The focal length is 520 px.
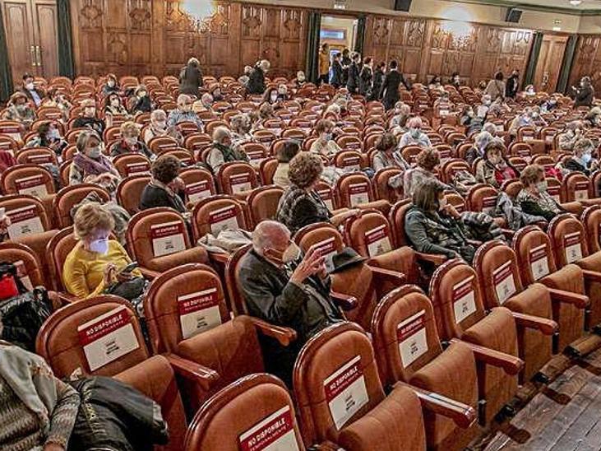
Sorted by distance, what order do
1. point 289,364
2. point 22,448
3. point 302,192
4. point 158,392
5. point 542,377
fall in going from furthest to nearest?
point 302,192, point 542,377, point 289,364, point 158,392, point 22,448

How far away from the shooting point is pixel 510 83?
14389mm

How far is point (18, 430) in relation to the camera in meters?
1.57

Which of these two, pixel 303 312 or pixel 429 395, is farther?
pixel 303 312

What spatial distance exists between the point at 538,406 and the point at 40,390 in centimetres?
243

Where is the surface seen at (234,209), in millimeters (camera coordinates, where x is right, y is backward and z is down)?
(-497, -3871, -121)

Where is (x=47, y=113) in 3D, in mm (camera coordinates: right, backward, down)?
(-3630, -7301, -1597)

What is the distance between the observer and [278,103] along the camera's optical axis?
32.3 feet

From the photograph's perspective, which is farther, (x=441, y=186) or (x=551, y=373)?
(x=441, y=186)

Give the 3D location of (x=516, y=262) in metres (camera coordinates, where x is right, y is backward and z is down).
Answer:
(1.32, -3.17, 0.22)

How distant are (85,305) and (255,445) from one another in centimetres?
95

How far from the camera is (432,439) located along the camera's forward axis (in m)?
2.15

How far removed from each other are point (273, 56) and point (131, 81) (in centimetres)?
444

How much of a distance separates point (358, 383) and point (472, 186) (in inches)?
133

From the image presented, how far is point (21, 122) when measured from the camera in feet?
22.9

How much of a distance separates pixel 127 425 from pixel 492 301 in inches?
82.3

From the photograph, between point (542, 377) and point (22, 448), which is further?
point (542, 377)

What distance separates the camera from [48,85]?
1088 cm

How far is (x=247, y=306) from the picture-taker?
257 cm

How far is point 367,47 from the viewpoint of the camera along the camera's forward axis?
1540cm

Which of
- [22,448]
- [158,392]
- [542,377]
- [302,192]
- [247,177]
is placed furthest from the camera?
[247,177]

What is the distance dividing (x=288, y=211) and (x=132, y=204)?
5.07 feet

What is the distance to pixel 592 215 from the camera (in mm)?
4102
